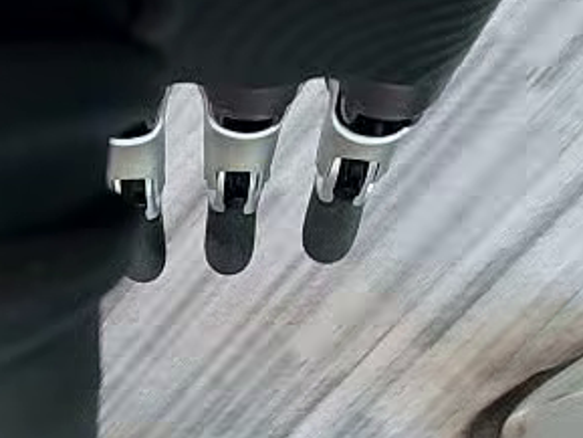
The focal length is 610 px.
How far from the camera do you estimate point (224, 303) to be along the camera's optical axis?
23.53 inches

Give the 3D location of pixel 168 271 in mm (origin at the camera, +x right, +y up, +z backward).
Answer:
(-126, -53, -620)

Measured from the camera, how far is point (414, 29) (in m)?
0.086

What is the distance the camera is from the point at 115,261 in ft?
0.202

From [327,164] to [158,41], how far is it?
9.5 cm

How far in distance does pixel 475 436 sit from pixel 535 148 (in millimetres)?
247

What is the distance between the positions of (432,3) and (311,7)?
16 mm

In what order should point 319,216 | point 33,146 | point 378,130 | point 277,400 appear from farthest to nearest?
point 277,400 > point 319,216 > point 378,130 > point 33,146

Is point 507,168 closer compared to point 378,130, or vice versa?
point 378,130

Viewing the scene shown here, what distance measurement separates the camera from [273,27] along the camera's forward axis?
74mm

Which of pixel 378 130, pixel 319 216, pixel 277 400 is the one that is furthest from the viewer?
pixel 277 400

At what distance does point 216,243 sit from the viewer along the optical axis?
0.192 metres

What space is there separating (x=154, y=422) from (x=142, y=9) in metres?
0.588

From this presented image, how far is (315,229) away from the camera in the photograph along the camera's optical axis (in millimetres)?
183

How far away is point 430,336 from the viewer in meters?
0.548

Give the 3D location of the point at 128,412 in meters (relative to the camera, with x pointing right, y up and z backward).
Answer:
(-0.167, -0.200, -0.594)

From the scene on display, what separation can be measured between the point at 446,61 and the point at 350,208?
0.236ft

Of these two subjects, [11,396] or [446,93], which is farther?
[446,93]

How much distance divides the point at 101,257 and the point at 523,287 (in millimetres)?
529

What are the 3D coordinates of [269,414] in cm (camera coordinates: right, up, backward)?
(-1.9, -18.5, -56.1)

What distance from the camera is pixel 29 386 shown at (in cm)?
5.4

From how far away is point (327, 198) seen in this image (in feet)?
0.552

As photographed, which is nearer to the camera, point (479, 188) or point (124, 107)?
point (124, 107)
